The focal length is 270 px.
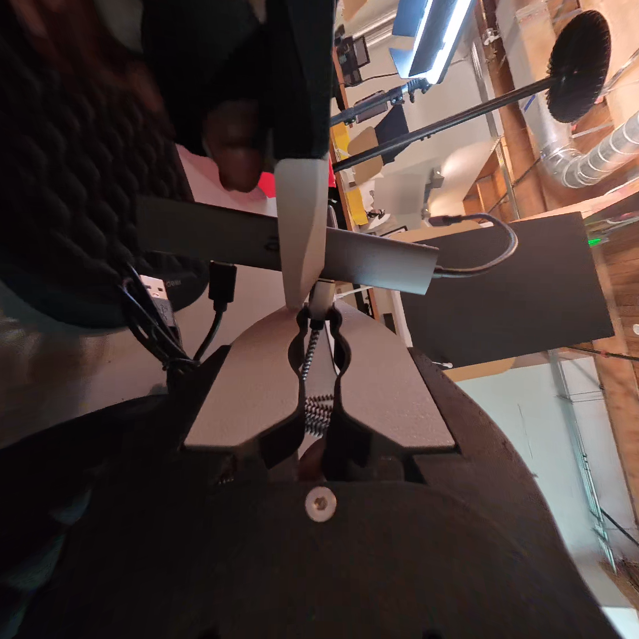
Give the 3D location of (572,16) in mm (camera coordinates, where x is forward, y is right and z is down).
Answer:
(2696, 2542, -3050)

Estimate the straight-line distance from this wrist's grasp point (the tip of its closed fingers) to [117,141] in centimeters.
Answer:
14.5

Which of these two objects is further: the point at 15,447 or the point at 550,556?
the point at 15,447

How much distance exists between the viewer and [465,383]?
4.408 meters

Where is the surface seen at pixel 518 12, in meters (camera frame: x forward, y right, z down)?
(2.644, 1.964, -3.025)

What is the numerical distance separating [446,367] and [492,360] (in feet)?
0.331

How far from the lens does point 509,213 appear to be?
4768mm

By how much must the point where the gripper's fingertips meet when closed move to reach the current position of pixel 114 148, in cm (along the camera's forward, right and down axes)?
(0.3, -11.2, -8.6)

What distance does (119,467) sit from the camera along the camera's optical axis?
0.059 metres

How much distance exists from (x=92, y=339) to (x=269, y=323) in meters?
0.098

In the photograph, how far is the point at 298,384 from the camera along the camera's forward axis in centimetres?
8.0

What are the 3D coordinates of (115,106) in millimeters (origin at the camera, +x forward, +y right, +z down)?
(153, -117, -122)

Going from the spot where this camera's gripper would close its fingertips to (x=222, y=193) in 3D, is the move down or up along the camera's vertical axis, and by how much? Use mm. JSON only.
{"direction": "up", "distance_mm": 125}

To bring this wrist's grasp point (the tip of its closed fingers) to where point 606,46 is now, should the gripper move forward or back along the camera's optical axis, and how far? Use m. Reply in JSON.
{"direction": "forward", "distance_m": 0.949}

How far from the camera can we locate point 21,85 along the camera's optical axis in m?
0.111

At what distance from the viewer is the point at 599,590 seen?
3634 millimetres

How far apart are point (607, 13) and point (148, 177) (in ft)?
13.841

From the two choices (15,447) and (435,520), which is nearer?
(435,520)

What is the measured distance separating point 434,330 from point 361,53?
3802 millimetres

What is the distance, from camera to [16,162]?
0.105 meters

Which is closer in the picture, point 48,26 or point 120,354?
point 48,26

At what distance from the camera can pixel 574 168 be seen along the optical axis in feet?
7.935

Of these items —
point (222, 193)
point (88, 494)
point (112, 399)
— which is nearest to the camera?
point (88, 494)

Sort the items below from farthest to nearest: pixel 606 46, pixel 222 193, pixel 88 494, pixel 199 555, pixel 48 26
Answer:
1. pixel 606 46
2. pixel 222 193
3. pixel 88 494
4. pixel 48 26
5. pixel 199 555

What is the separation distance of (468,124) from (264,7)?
571.2 centimetres

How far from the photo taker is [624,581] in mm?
3607
